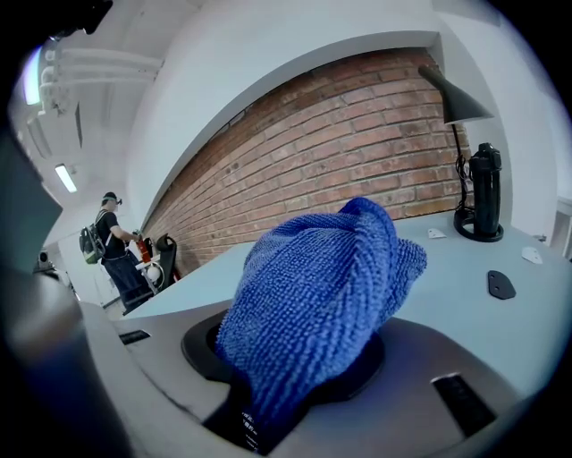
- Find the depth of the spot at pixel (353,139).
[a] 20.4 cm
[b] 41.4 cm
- [b] 41.4 cm
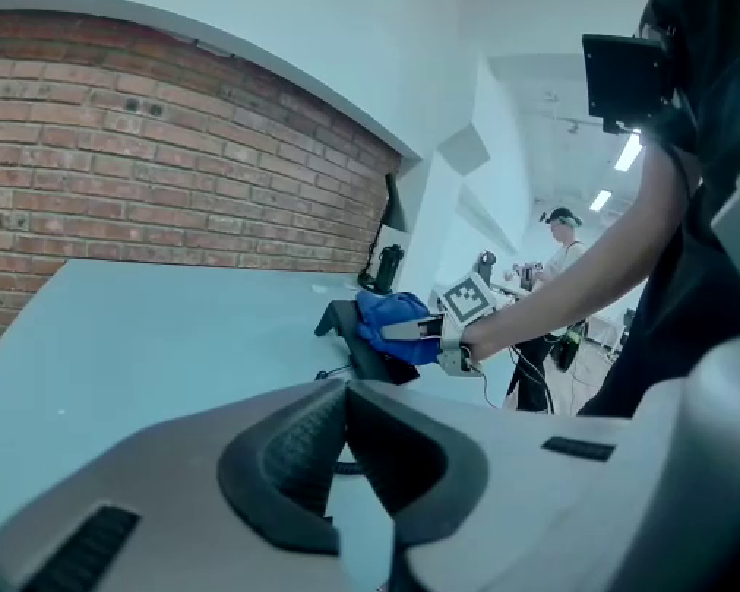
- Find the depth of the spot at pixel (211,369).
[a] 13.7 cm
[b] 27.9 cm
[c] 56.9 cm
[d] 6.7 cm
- [b] 27.9 cm
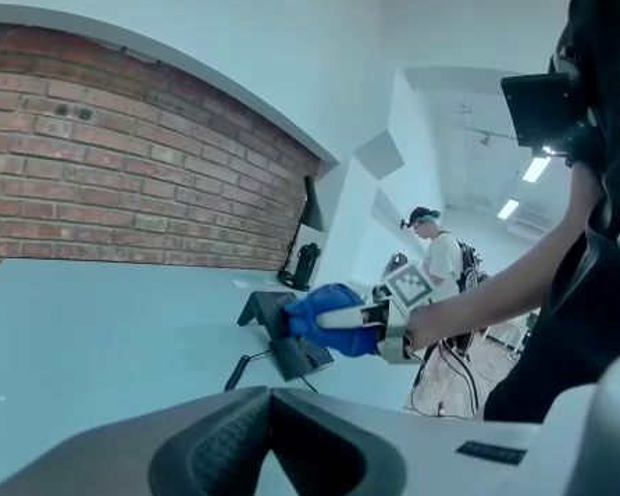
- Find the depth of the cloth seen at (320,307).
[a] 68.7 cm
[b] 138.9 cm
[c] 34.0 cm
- [c] 34.0 cm
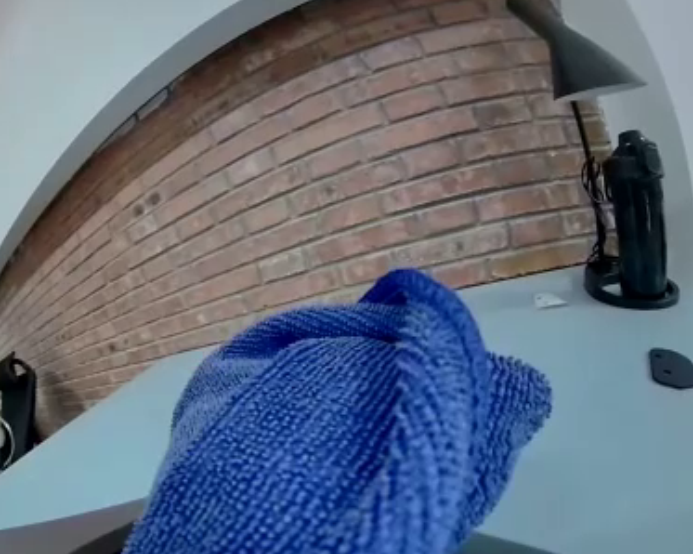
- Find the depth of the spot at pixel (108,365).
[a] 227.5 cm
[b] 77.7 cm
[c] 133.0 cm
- [b] 77.7 cm
